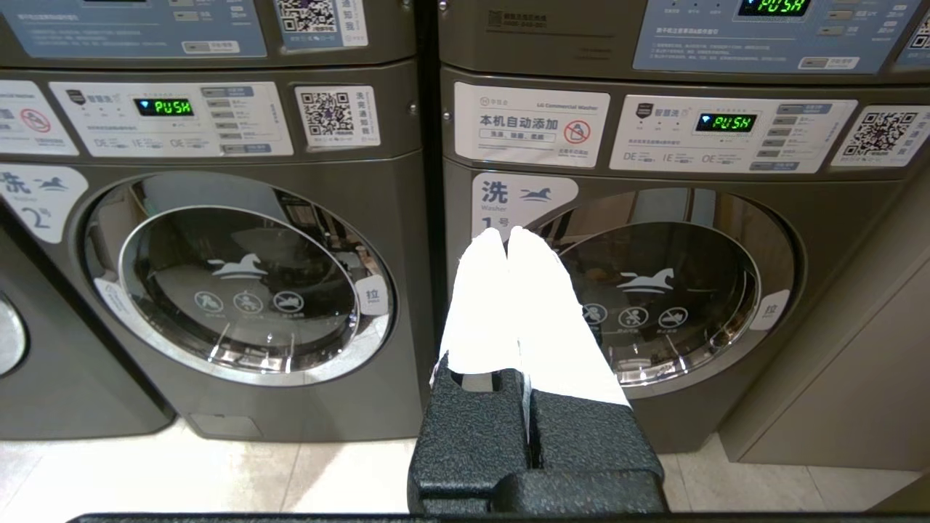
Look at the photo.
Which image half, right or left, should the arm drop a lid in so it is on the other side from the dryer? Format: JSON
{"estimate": "left"}
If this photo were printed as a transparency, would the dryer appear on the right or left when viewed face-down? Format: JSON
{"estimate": "left"}
